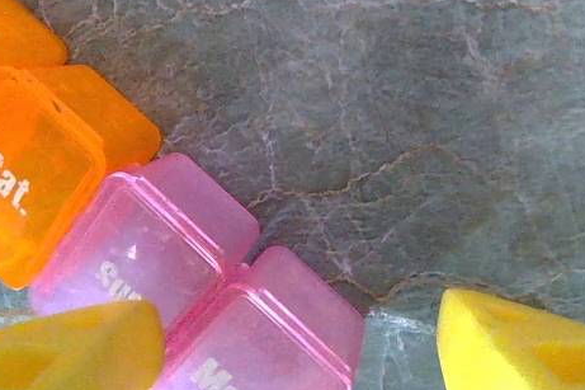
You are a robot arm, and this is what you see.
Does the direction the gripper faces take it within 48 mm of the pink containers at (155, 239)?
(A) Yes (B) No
A
